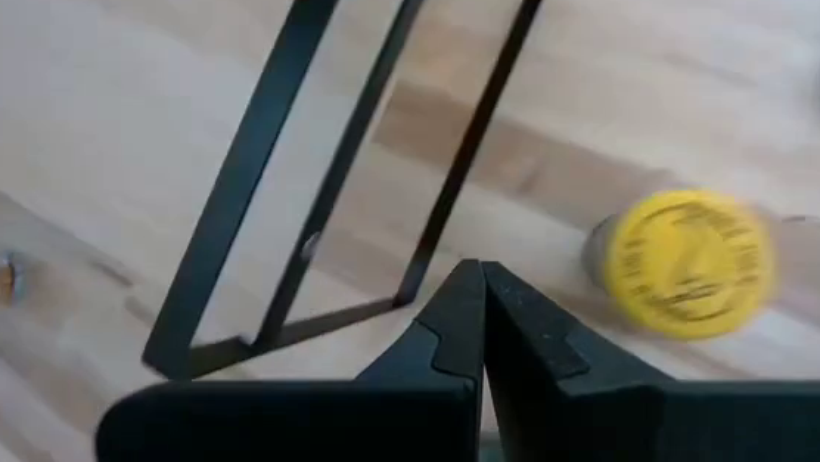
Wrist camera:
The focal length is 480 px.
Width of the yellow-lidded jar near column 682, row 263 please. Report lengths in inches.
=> Around 2.1 inches, I'd say.
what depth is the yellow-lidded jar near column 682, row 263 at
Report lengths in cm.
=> Its depth is about 15.0 centimeters.
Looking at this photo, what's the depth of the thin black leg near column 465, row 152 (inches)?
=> About 11.2 inches from the camera.
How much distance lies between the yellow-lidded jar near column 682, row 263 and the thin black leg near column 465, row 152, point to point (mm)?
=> Roughly 154 millimeters in a straight line.
